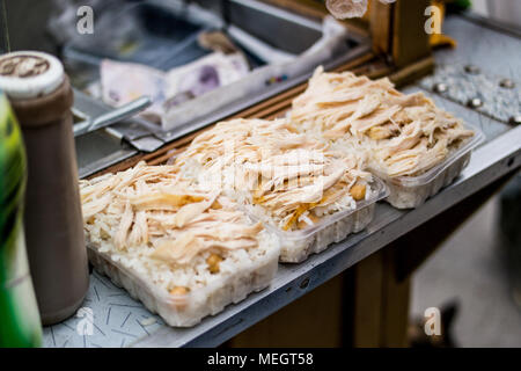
what depth is the clear plastic takeaway tray seen at <198, 296> at
I need it in cm.
Answer:
That's 80.8 cm.
What's the depth to the rice and chicken portion seen at <173, 232>? I need it in cm.
Answer:
It's about 83.7 cm away.
How big is the rice and chicken portion seen at <173, 232> along its longest side? I need it in cm.
Answer:
around 17.3 cm
